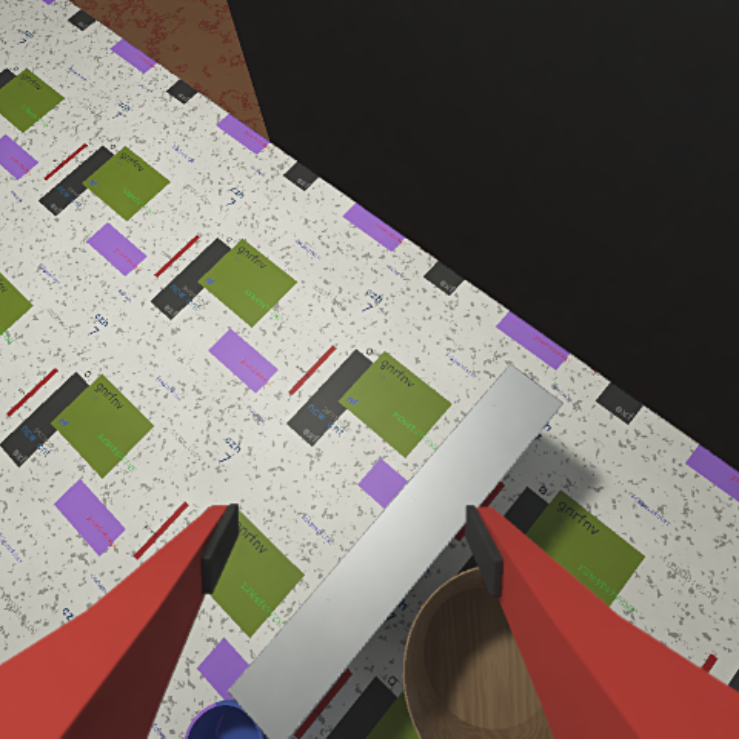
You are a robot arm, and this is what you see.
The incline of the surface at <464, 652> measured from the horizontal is 0 degrees.
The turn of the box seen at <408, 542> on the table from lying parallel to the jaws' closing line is 48 degrees.
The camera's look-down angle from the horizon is 70 degrees.
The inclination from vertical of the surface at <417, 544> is 90 degrees.
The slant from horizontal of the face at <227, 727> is 1 degree.
